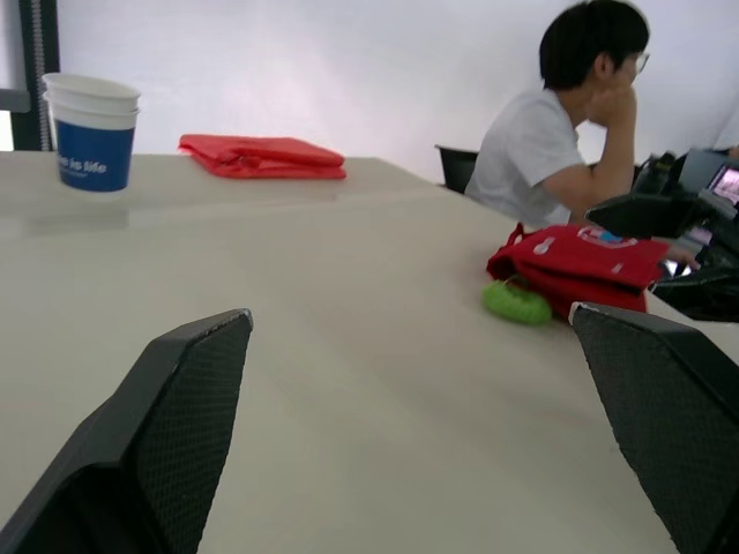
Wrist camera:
What's the distance to point (550, 285) from the camera position? Reply in plain English.
Answer: It's roughly 42.9cm from the lens.
Tell me whether point (515, 181) is closer to the camera than point (263, 184).
Answer: Nope.
How far does point (688, 511) lie from the point of view of this shot? Reply in plain English.
Answer: Roughly 6.7cm from the viewpoint.
Compared with point (121, 139), is point (540, 128) closer to the camera?
Answer: Nope.
